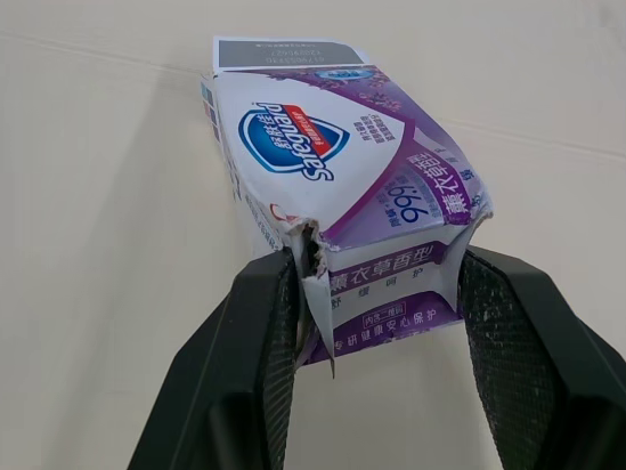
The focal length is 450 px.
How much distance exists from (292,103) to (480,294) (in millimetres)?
78

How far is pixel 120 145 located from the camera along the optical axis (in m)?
0.184

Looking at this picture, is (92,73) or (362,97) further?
(92,73)

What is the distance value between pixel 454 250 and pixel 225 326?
2.00 inches

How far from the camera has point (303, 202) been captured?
0.307 ft

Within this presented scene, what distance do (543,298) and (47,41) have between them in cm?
24.6

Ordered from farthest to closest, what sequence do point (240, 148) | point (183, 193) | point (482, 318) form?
1. point (183, 193)
2. point (240, 148)
3. point (482, 318)

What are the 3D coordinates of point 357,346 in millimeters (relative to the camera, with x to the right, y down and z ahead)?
(11, 26, 105)

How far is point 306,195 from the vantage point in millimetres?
95

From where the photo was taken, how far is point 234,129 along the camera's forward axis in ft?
0.399

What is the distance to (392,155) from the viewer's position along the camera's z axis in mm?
106

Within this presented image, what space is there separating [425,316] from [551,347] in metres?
0.044

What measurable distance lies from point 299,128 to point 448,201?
0.048m

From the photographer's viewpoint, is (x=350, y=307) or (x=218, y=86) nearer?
(x=350, y=307)

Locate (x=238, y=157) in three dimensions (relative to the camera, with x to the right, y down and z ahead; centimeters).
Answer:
(-1.8, -1.9, 11.3)

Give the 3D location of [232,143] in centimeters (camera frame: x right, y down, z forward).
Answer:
(-2.1, -2.4, 11.8)

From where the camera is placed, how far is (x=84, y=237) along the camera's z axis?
15.4 centimetres

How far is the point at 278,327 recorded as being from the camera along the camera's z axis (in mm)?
71

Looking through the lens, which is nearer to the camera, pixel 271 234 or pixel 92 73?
pixel 271 234

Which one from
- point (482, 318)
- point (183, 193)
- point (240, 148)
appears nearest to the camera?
point (482, 318)

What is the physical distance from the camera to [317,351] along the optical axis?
10.0 centimetres

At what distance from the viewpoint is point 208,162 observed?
183mm
